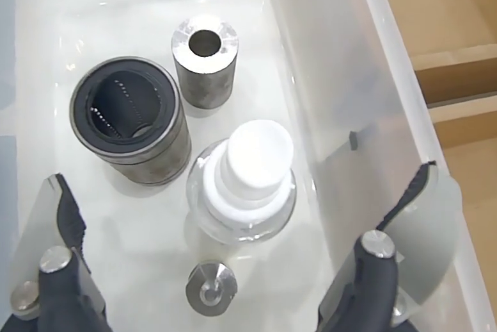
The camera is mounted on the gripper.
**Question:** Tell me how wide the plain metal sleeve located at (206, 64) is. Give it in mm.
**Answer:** 35 mm or so.

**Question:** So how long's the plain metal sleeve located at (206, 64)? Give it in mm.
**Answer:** I'd put the plain metal sleeve located at (206, 64) at 58 mm.

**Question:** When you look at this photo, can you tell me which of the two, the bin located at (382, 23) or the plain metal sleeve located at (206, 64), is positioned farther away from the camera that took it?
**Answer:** The plain metal sleeve is the farther one.

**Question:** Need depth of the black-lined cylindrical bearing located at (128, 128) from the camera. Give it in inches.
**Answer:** I'd say 7.7 in.

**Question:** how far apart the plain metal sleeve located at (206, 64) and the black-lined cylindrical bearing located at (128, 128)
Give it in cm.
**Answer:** Straight line: 6.7 cm.

